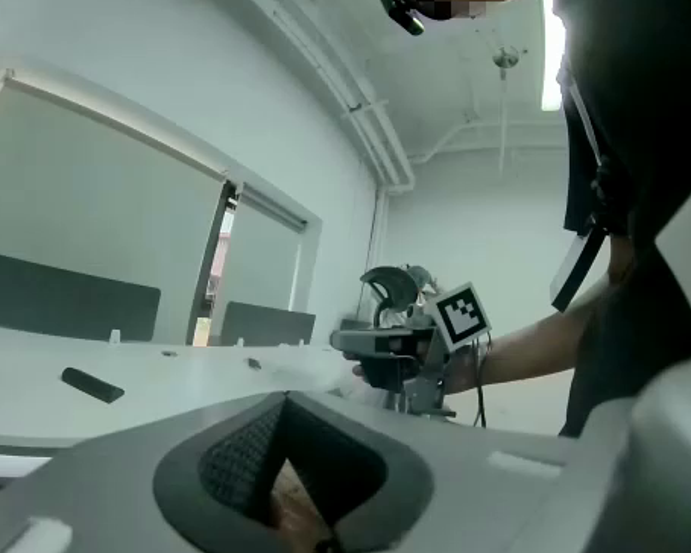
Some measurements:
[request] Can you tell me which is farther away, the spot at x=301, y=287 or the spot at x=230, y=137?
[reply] The spot at x=301, y=287 is further away.
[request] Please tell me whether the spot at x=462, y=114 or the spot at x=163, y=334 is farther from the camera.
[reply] Farther: the spot at x=462, y=114
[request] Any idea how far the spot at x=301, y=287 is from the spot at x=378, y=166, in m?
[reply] I'd say 1.85 metres.
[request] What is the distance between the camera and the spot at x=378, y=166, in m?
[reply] Close to 2.69 metres.
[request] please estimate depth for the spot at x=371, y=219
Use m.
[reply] Close to 2.84 metres.
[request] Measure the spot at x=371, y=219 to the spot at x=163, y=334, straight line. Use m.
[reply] ~2.50 metres
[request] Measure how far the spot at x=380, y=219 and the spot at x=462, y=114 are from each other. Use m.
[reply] Just about 1.71 metres.
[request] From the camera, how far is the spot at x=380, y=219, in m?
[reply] Depth: 2.94 metres.
